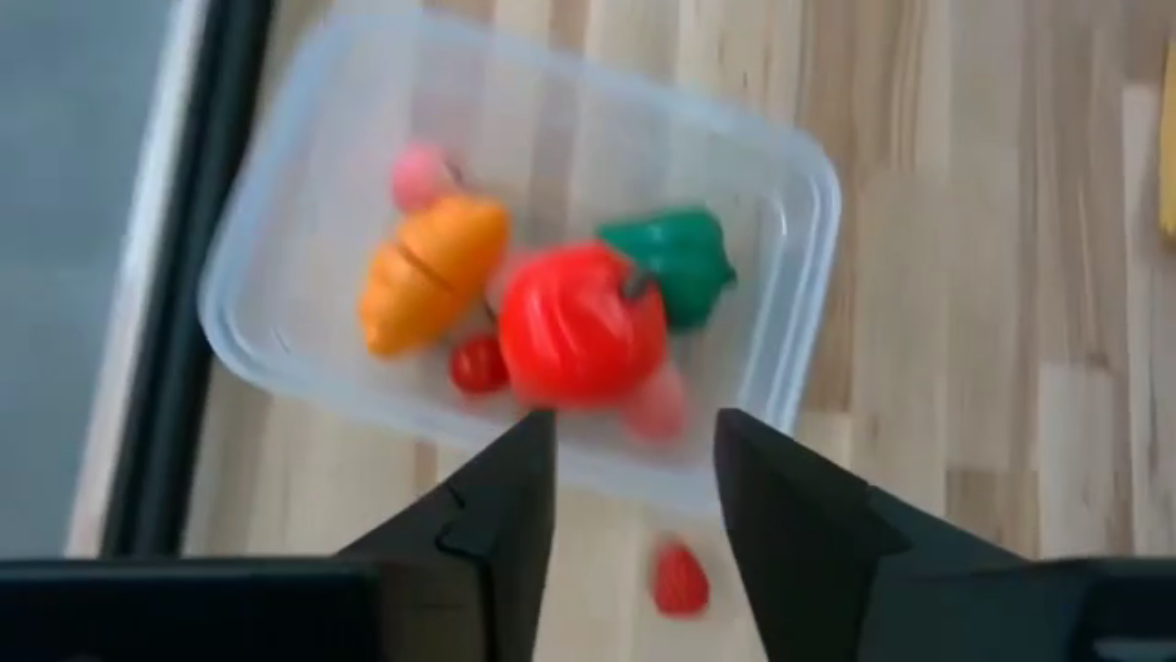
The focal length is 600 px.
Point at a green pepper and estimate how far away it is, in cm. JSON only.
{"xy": [671, 239], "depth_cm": 23.1}
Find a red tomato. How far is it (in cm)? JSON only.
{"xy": [480, 377], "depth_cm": 23.7}
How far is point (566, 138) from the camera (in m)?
0.267
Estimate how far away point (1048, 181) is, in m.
0.283
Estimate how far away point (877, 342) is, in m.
0.266
